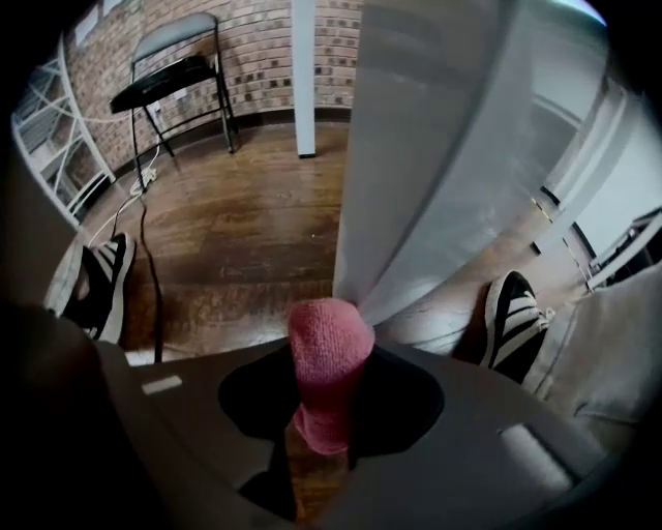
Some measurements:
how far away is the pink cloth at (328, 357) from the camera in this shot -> 0.068 meters
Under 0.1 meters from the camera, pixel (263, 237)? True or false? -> False
